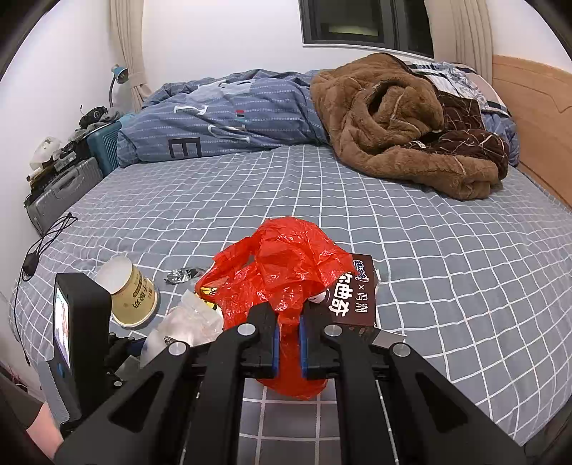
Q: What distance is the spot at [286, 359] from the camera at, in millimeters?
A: 93 millimeters
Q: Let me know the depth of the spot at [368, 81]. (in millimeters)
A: 574 millimeters
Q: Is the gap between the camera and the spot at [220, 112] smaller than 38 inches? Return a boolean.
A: True
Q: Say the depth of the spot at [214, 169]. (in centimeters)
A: 64.4 centimeters
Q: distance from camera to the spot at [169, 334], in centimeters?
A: 18.9 centimeters
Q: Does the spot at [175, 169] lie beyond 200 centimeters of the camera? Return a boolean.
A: False
